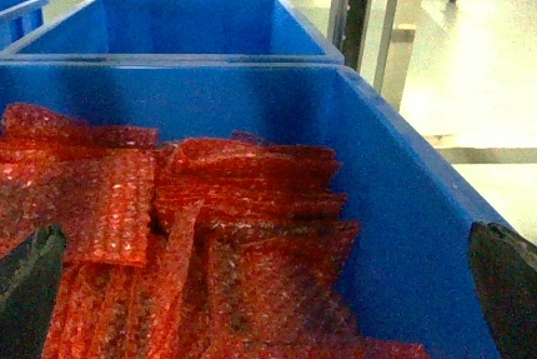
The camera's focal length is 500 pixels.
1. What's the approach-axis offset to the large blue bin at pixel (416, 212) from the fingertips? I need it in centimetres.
About 14.2 centimetres.
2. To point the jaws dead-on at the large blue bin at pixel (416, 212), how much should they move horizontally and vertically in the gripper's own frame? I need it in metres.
0.097 metres right, 0.105 metres down.
